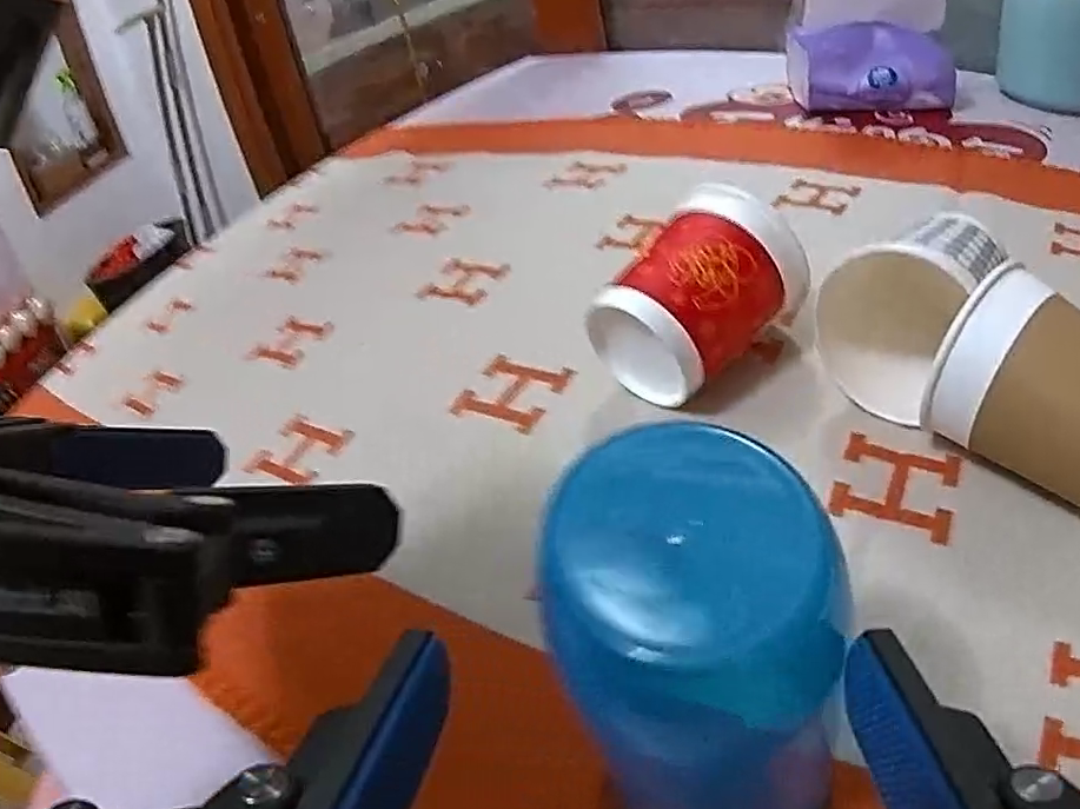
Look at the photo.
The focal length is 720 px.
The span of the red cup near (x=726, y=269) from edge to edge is 5.5 centimetres.
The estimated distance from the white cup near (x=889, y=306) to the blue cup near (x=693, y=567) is 16.9 centimetres.
